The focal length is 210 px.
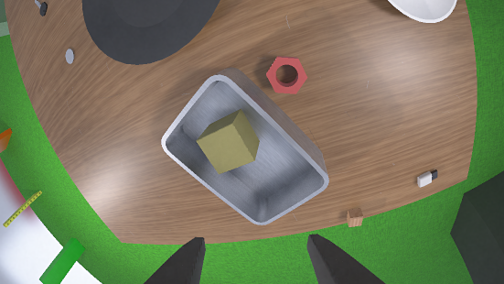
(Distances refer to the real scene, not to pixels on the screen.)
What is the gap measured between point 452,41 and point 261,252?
144.2 centimetres

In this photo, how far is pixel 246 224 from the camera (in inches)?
11.70

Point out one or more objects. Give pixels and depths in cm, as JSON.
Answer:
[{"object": "cube", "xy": [230, 142], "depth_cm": 18.7}, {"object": "key", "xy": [42, 8], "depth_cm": 17.1}, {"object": "tray", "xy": [275, 159], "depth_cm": 23.6}, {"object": "nut", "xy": [286, 86], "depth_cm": 18.5}, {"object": "plate", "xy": [147, 14], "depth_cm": 17.7}, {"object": "USB stick", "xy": [427, 177], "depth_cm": 20.9}]

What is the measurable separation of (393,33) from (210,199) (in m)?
0.297

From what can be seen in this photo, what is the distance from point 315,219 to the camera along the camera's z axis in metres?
0.274

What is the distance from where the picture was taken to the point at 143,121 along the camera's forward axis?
0.241 metres

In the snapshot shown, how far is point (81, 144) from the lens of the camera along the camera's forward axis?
282mm

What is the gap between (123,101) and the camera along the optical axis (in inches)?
9.15

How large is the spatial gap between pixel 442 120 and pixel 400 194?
0.114 meters

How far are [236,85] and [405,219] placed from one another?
139.1 centimetres

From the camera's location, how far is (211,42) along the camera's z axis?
18.9 centimetres

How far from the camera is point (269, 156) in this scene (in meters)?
0.235

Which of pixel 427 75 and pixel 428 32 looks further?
pixel 427 75

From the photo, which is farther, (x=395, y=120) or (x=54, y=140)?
(x=54, y=140)

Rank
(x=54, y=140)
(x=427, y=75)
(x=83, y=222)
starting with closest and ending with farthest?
1. (x=427, y=75)
2. (x=54, y=140)
3. (x=83, y=222)

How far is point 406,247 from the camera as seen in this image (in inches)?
44.81

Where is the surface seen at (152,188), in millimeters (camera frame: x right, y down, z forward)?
(-149, 71, 293)

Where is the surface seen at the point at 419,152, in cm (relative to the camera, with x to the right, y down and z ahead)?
(20.7, 1.3, 20.6)
